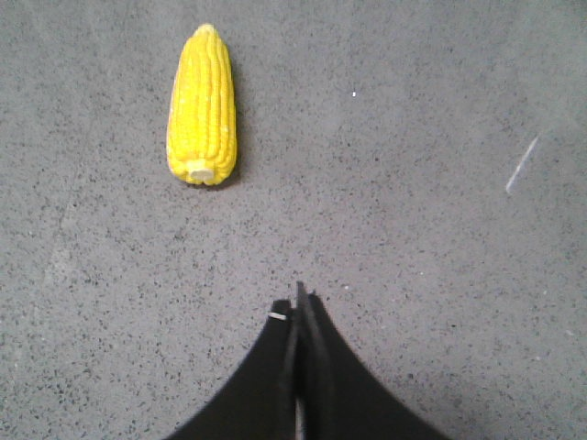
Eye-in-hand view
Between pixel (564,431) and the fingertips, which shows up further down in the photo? Pixel (564,431) is further down in the photo.
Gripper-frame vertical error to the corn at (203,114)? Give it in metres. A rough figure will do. Moving 0.02 metres up aligns it.
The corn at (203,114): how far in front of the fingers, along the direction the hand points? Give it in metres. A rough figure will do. That'd be 0.24 metres.
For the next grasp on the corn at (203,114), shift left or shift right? I'd say left.
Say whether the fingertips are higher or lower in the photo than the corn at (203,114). In the photo, the fingertips appear lower than the corn at (203,114).
